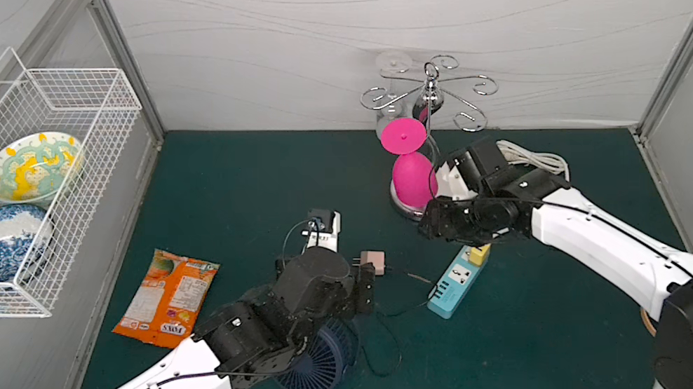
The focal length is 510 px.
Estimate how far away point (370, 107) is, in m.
0.896
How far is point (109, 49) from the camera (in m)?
1.053
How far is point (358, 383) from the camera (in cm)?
86.0
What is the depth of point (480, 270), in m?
0.981
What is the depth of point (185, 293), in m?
0.935
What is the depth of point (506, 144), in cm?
119.2
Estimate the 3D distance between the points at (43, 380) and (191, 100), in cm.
63.2
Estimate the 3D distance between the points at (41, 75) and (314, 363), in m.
0.600
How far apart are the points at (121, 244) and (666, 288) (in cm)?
103.1
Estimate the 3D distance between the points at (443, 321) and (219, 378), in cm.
52.9
